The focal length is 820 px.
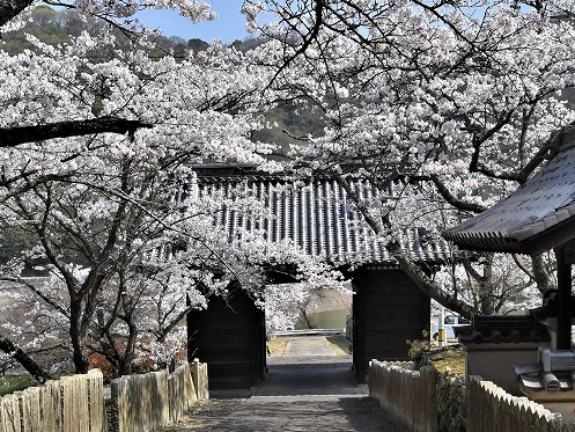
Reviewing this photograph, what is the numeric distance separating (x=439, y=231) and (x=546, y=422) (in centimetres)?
1209

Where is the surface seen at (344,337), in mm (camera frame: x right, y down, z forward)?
(2458, 5268, 35847)

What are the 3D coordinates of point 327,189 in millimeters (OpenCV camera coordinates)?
(1133, -746, 23036)

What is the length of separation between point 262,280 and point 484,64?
935 centimetres

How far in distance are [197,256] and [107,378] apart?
6.00 meters

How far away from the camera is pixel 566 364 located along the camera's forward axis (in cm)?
620

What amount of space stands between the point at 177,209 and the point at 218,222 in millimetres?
5923

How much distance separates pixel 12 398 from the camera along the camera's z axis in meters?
6.91

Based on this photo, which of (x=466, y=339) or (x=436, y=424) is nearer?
(x=466, y=339)

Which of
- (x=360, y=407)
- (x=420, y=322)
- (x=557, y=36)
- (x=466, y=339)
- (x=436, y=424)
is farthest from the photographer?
(x=420, y=322)

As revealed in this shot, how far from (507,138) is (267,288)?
7.62 metres

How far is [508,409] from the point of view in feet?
18.9

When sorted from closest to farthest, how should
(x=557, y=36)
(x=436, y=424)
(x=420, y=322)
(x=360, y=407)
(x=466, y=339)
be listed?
1. (x=466, y=339)
2. (x=436, y=424)
3. (x=557, y=36)
4. (x=360, y=407)
5. (x=420, y=322)

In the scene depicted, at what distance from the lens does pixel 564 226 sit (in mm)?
6263

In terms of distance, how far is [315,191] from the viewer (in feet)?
76.4

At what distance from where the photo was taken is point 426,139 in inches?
506

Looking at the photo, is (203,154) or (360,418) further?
(360,418)

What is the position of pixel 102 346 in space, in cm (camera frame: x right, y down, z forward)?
(-314, 222, 1398)

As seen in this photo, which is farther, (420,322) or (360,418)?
(420,322)

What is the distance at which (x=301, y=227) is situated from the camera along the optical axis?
21737mm

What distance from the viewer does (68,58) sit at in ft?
37.3

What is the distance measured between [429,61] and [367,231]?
10.1 meters

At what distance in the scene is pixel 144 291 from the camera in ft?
52.0
